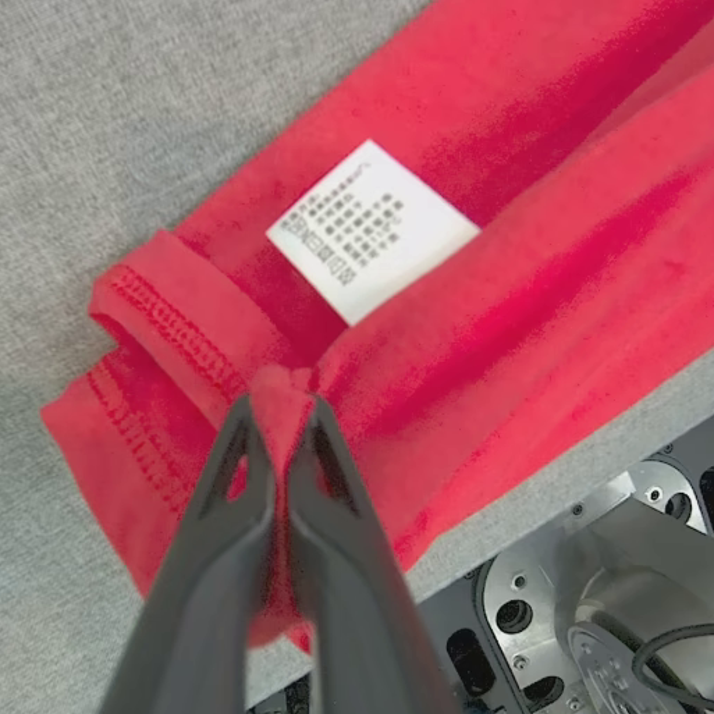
The width of the white care label seen at (x=368, y=233) is 29mm.
